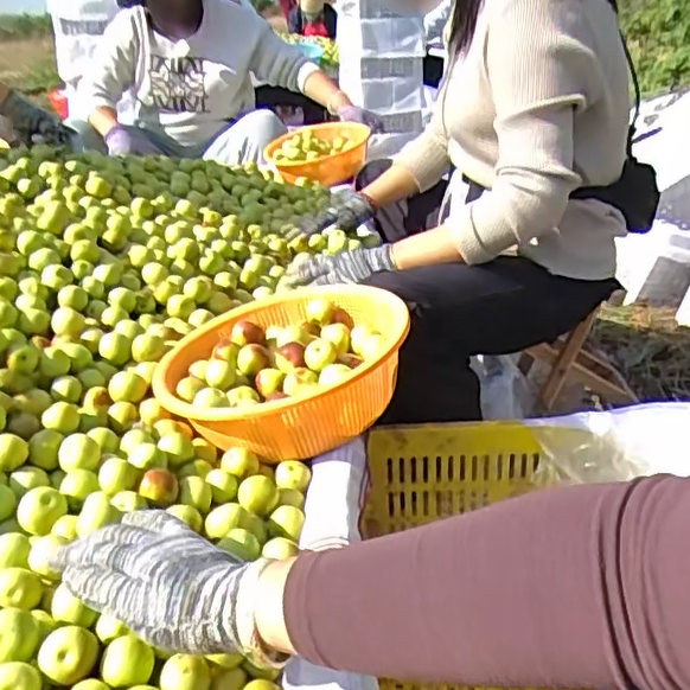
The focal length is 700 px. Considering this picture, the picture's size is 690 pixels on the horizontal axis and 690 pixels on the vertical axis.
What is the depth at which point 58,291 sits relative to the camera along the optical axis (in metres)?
0.854

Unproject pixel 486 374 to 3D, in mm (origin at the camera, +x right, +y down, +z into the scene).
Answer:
(235, 48, 1160)

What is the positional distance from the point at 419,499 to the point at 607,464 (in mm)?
256

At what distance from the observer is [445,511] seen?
3.248ft

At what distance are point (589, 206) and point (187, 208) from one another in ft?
2.119

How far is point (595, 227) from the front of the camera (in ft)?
3.361

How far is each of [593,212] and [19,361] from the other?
779 millimetres

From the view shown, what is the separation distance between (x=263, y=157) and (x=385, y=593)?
1624 mm

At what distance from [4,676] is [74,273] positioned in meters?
0.564

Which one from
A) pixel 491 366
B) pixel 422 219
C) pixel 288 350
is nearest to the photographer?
pixel 288 350

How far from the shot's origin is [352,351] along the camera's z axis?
0.781m

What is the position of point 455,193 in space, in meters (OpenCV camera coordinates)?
(0.181, -0.247, 1.142)

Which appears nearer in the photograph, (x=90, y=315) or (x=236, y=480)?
(x=236, y=480)

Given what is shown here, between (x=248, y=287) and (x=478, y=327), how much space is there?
0.339m

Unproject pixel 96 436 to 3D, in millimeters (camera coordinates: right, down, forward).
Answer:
(-228, 84, 642)

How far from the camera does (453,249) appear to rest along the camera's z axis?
3.144 ft

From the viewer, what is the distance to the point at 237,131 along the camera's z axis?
219.4 centimetres

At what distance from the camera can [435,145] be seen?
126.7 centimetres

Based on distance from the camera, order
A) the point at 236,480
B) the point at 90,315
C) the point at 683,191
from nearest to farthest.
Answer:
the point at 236,480 < the point at 90,315 < the point at 683,191

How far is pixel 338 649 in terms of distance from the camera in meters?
0.382

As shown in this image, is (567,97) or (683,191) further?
(683,191)

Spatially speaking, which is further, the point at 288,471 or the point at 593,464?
the point at 593,464

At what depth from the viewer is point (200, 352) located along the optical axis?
78.4 cm
